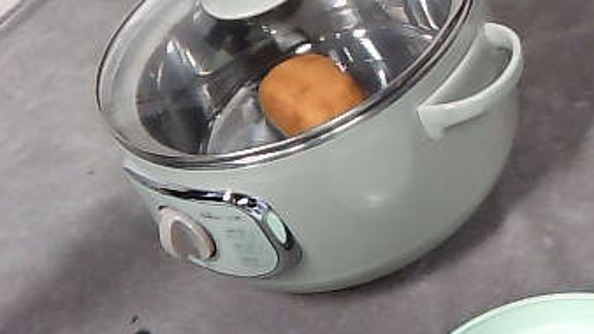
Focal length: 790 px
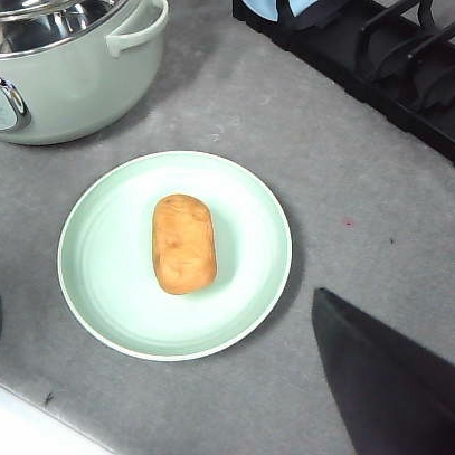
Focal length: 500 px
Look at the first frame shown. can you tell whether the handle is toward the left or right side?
Right
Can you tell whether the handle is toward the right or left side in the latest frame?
Left
